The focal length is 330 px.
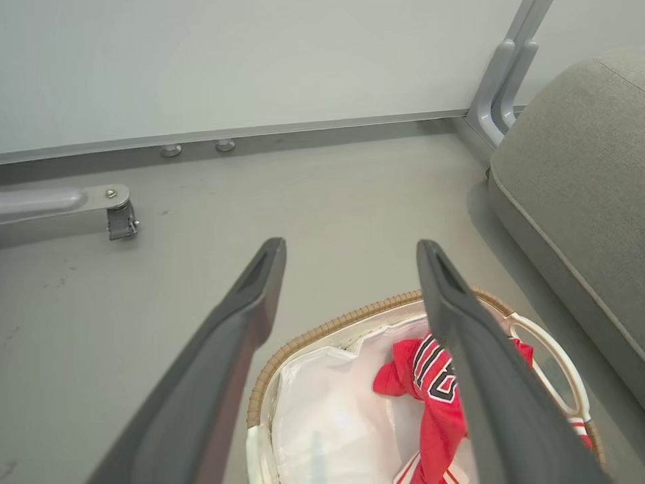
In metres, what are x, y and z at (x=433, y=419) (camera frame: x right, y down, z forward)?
(0.101, 0.161, 0.293)

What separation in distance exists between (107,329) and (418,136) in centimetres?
70.9

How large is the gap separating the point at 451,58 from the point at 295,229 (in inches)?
17.69

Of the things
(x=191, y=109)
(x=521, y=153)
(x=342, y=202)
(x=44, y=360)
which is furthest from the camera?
(x=342, y=202)

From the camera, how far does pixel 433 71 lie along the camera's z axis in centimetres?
61.6

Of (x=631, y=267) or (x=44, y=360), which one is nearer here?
(x=631, y=267)

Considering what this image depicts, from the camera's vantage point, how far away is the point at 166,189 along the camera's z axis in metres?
0.596

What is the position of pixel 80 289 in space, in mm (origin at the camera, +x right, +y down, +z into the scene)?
(-340, 67, 475)

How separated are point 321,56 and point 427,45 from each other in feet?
0.666

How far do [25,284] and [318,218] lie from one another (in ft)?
1.452

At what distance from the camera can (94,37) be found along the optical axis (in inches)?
16.54

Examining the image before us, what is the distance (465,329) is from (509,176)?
0.521 metres

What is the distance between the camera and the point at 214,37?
0.464 meters

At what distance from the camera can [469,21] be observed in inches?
21.74

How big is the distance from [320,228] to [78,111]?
0.408 meters

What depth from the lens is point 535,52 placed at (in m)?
0.633

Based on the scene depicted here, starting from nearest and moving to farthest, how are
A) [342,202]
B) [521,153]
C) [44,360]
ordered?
[44,360] → [521,153] → [342,202]

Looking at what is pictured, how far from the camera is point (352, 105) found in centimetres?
62.7

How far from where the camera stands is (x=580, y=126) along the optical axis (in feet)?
1.258

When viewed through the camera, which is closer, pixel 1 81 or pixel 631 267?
pixel 631 267

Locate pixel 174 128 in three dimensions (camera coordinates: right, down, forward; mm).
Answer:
(-249, -193, 559)

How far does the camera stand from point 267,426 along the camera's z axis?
0.285 m

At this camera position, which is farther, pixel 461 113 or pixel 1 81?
pixel 461 113
